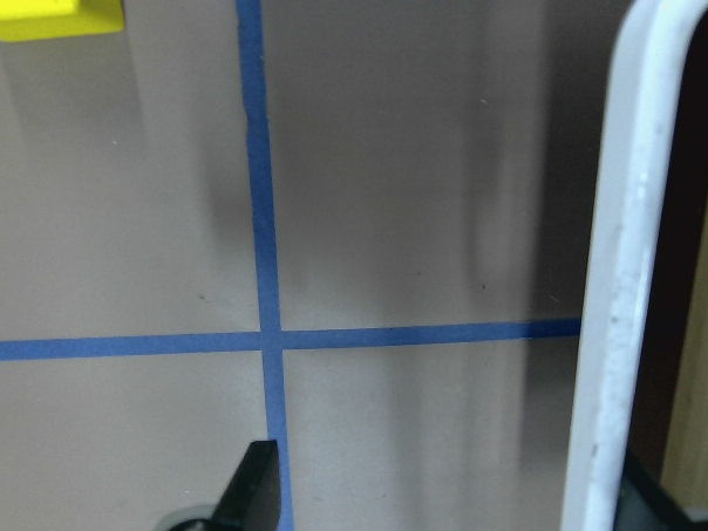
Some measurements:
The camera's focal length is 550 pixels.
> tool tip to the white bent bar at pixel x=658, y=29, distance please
4.4 inches from the fingertips.
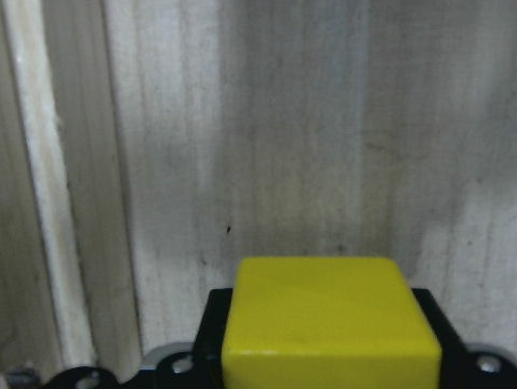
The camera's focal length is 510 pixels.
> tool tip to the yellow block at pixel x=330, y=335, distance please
1.6 inches from the fingertips.
